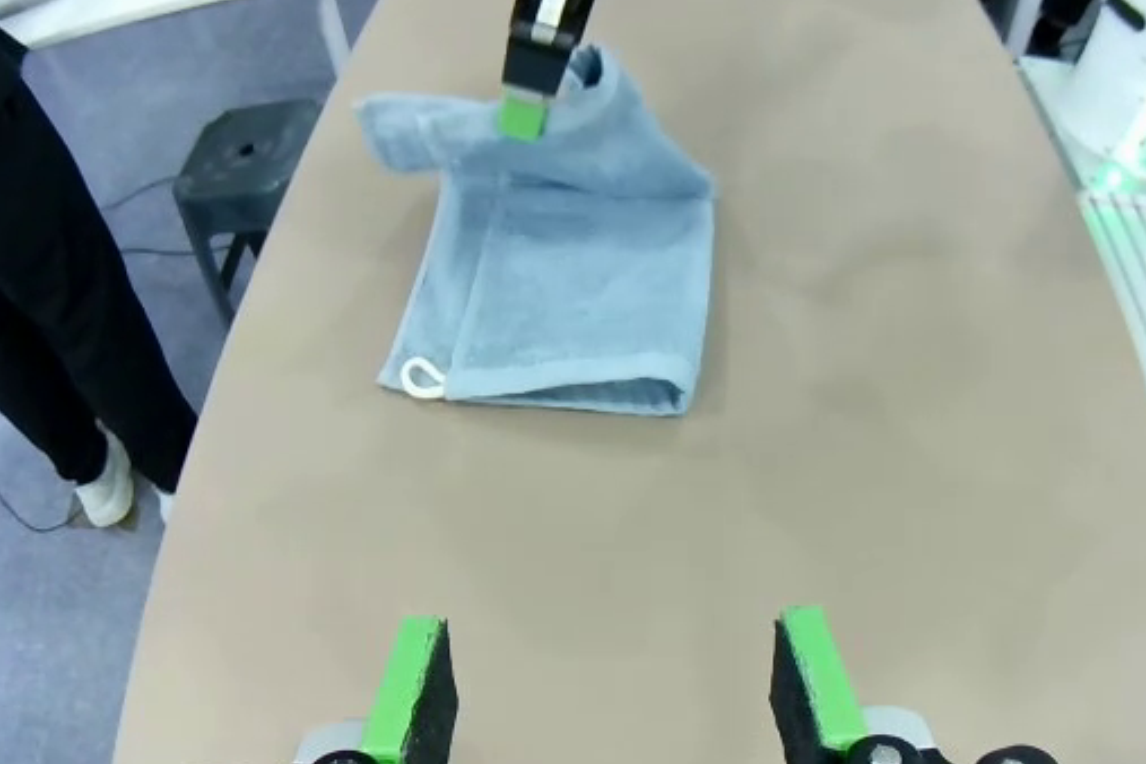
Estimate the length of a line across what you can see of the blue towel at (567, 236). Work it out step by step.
Real size ~ 18.4 cm
Edge pixels: (429, 247), (713, 225)
Apparent size = sqrt((713 - 429)**2 + (247 - 225)**2) = 285 px
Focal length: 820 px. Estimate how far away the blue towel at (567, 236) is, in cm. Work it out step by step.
Depth = focal length * real size / apparent size = 820 * 18.4 / 285 = 52.9 cm
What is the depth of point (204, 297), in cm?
171.0
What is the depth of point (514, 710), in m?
0.371
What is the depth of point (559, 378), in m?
0.453
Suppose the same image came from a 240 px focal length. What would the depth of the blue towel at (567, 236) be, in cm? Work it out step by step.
Depth = focal length * real size / apparent size = 240 * 18.4 / 285 = 15.5 cm
